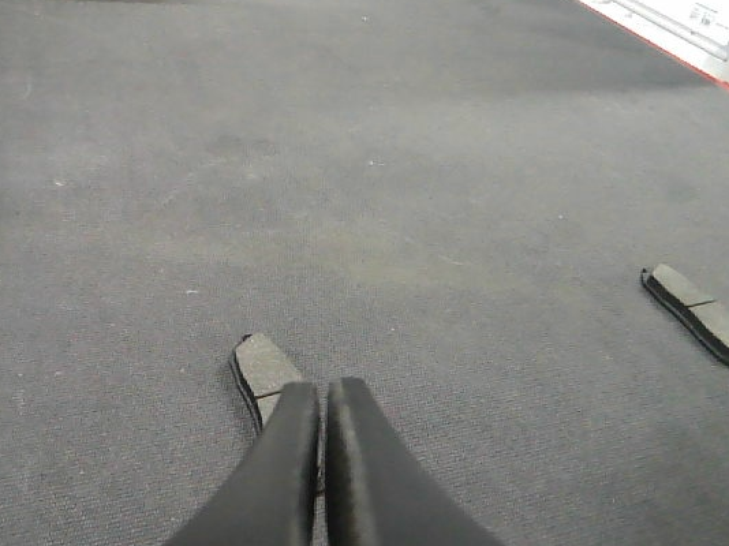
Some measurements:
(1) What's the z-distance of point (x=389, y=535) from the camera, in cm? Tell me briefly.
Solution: The camera sees point (x=389, y=535) at a depth of 7.2 cm.
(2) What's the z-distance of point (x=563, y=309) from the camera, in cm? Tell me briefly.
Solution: The camera sees point (x=563, y=309) at a depth of 52.2 cm.
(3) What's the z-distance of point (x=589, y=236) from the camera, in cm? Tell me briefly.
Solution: The camera sees point (x=589, y=236) at a depth of 61.0 cm.
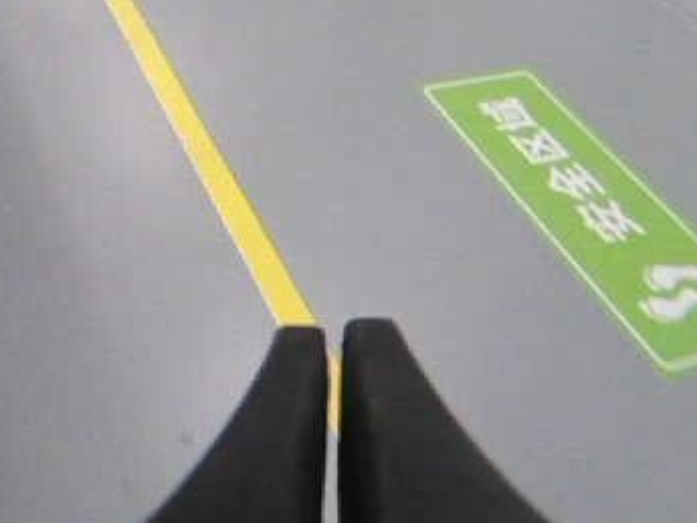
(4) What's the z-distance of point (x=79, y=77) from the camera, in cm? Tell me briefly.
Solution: The camera sees point (x=79, y=77) at a depth of 180.4 cm.
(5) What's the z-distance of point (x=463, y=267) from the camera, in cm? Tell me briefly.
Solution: The camera sees point (x=463, y=267) at a depth of 159.2 cm.
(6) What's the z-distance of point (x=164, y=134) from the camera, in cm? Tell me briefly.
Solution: The camera sees point (x=164, y=134) at a depth of 172.5 cm.
